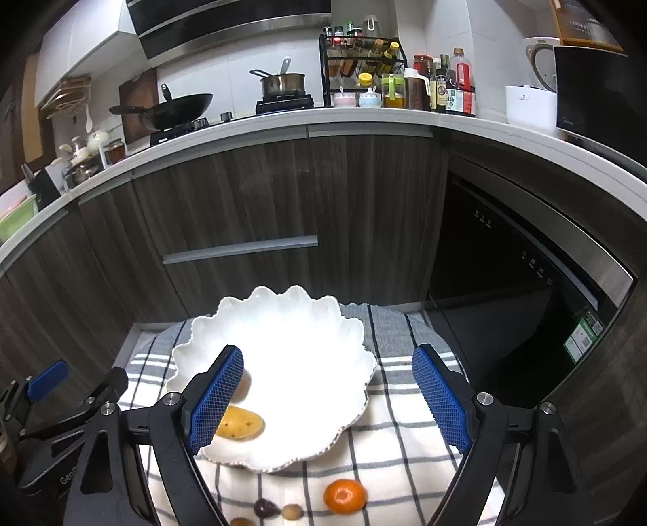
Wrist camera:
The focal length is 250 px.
Give me the depth of the yellow mango seen at (239, 424). Answer in centimeters. Leave out the unit.
25.1
Of pixel (174, 132) and the white scalloped bowl seen at (307, 324), which sits deeper in the scene?
pixel (174, 132)
If I'm looking through this camera, how far away is pixel (426, 450) in centimeters? Leave out the unit.
24.2
Depth reading at pixel (131, 221) in centimeters? Leave out the unit.
67.5
How much greater is the camera distance to pixel (246, 85) than to pixel (280, 341) in centimeters? Leave out the unit.
49.0
How do pixel (486, 100) and pixel (254, 91) compare, which is closer to the camera?
pixel (486, 100)
Kindly provide the distance between the white scalloped bowl seen at (307, 324) and the yellow mango seen at (239, 424). Answer in centimeters. Leave out the unit.
19.0
Tell me the distance between pixel (131, 221) and pixel (254, 91). Answer in centimeters. Leave out the unit.
81.1
